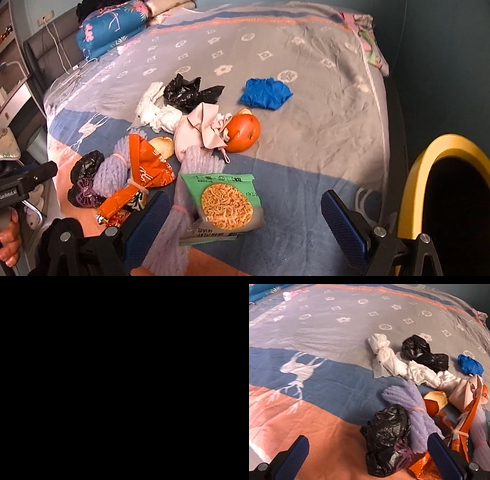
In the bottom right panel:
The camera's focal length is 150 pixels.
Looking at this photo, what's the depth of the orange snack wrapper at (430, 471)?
~15.9 cm
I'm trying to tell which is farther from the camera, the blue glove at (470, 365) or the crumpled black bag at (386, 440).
the blue glove
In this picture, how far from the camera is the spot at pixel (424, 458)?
~16.6 cm
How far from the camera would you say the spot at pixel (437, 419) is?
~23.0 cm
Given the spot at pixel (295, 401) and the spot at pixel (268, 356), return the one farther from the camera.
the spot at pixel (268, 356)
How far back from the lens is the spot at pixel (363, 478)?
~15.5 cm
